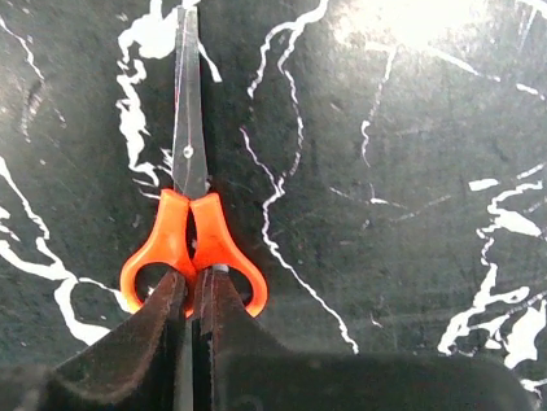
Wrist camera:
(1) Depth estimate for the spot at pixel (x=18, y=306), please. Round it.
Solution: 0.16 meters
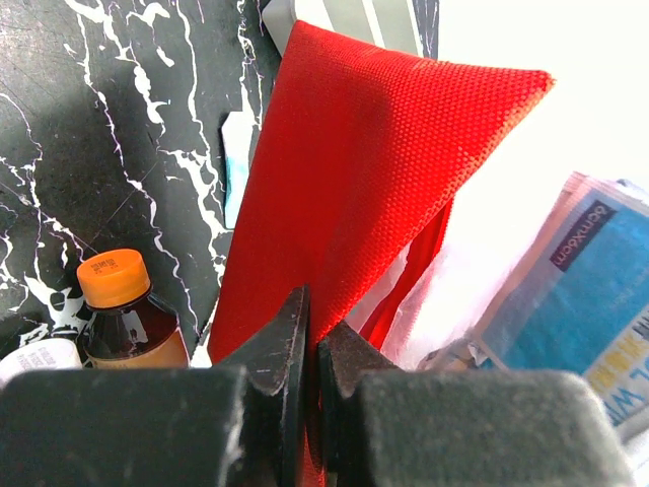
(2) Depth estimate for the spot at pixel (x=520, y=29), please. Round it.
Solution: 0.48 meters
